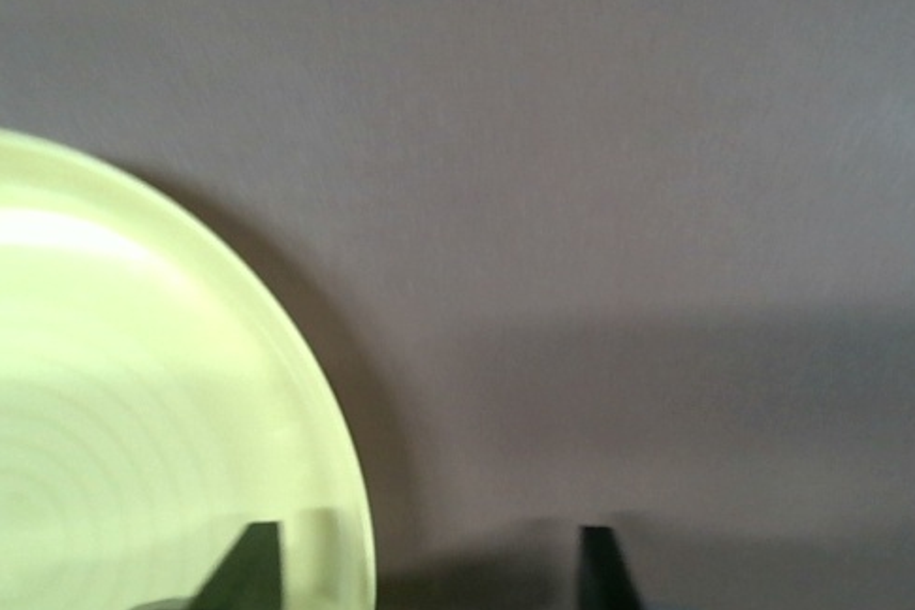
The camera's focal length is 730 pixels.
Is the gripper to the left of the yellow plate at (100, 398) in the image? No
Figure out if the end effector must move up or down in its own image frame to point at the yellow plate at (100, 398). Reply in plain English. The gripper should go up.
